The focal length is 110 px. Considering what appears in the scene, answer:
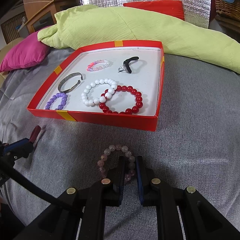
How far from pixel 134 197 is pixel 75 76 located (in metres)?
0.27

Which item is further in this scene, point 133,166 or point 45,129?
point 45,129

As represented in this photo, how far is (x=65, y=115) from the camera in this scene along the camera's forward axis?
0.523 feet

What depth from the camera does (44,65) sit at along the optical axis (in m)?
0.44

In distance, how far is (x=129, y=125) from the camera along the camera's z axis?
5.39 inches

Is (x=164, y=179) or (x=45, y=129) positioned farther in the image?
(x=45, y=129)

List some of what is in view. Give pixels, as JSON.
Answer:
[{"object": "pale pink beaded bracelet", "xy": [113, 150]}]

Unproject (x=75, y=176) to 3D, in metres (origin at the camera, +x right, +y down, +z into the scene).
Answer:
(-0.057, 0.068, 0.120)

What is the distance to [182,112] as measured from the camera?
0.14m

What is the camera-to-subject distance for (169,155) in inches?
4.52

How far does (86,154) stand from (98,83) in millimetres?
128

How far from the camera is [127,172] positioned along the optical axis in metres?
0.11

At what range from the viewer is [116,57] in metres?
0.26

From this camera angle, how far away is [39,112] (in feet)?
0.59

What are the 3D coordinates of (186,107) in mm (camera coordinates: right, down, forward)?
(98, -21, 149)

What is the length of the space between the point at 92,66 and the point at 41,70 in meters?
0.36

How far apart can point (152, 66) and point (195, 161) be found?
19.7 cm

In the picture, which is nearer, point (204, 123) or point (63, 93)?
point (204, 123)
